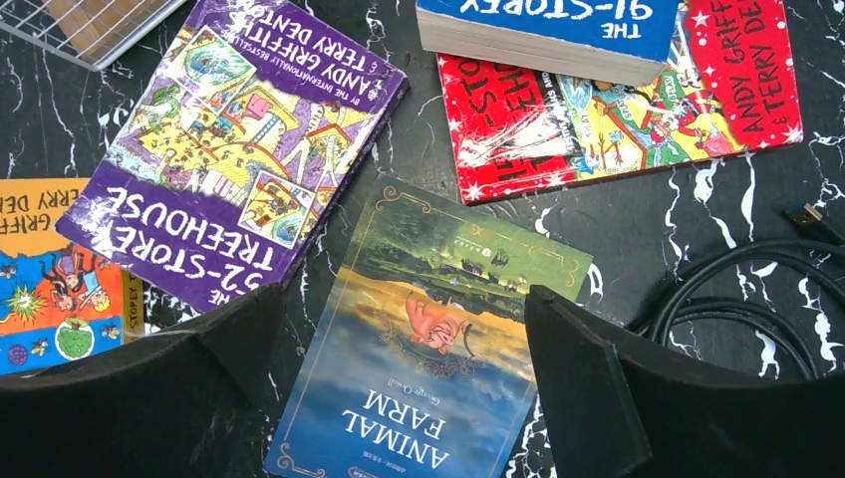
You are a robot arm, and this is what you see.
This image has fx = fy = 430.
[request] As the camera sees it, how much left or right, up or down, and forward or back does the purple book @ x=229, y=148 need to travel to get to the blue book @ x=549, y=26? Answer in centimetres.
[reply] 18.6 centimetres to the right, 5.3 centimetres up, 4.7 centimetres back.
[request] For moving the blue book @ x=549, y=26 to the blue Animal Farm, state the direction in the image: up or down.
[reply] Down.
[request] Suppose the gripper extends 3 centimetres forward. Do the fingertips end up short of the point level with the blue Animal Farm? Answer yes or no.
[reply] Yes.
